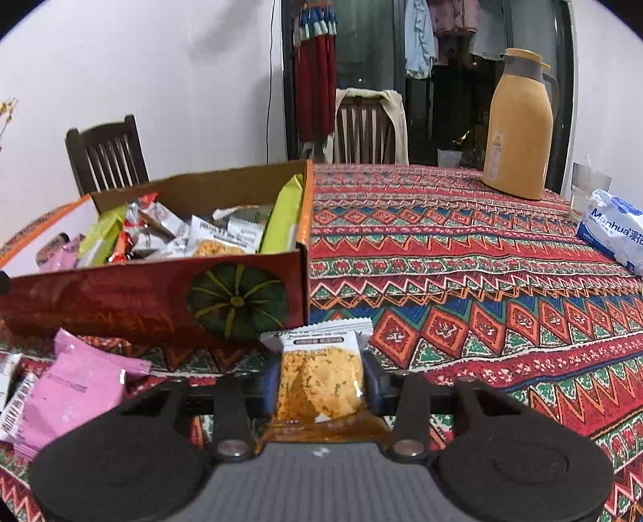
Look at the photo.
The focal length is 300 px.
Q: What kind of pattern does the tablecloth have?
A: It has rows of geometric shapes such as diamonds, triangles and zigzags.
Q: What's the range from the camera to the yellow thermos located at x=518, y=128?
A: 41.0 centimetres
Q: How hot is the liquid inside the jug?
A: Can't tell from the photo.
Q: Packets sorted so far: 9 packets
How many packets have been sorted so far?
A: 9 packets
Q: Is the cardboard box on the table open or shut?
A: The cardboard box is open at the top.
